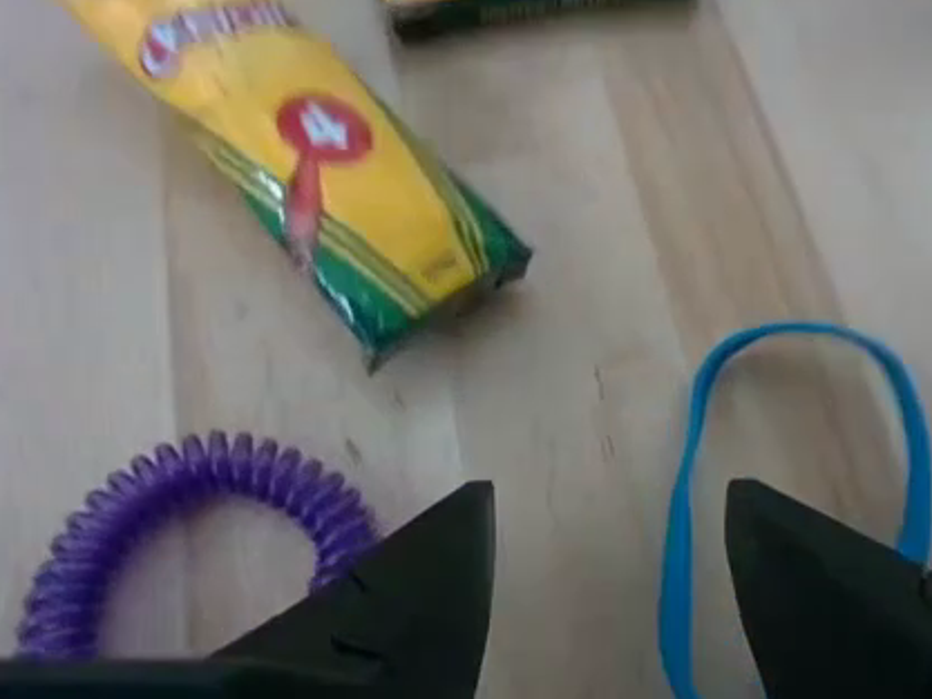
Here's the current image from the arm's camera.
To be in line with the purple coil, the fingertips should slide seven centimetres left.
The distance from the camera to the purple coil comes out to eleven centimetres.
